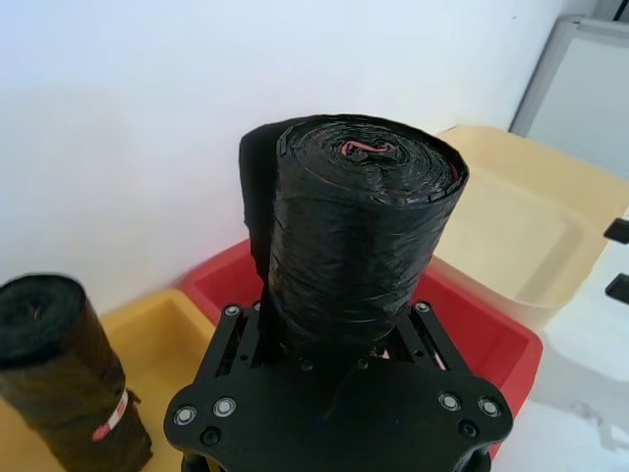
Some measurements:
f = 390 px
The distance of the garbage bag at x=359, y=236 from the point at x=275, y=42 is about 0.22 m.
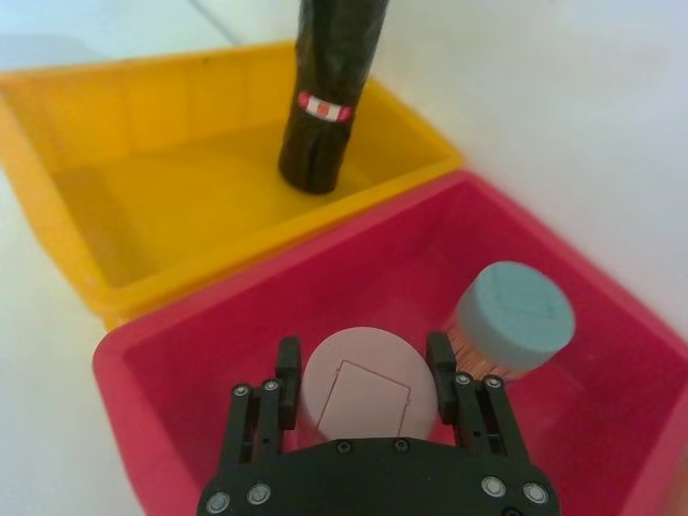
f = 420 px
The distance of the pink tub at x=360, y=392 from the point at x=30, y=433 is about 0.16 m.
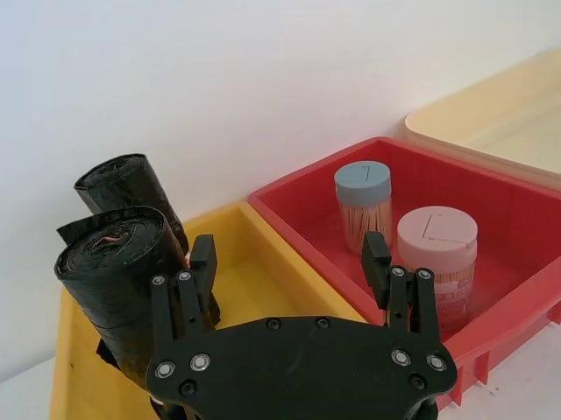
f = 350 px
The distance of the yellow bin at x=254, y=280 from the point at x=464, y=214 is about 0.20 m.
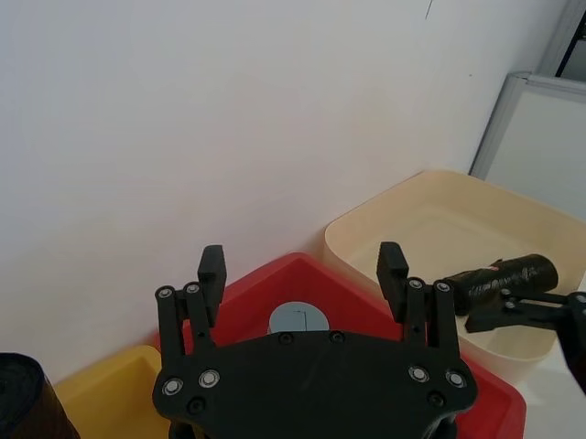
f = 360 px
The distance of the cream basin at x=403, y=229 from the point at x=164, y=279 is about 0.44 m.
